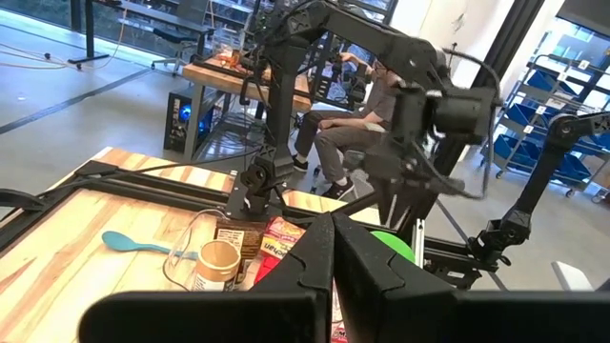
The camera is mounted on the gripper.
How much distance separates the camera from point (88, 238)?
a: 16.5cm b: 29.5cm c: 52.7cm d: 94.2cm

c

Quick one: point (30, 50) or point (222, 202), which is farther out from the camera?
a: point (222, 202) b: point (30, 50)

b

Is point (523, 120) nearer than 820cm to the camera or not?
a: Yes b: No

a

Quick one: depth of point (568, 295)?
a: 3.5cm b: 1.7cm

a

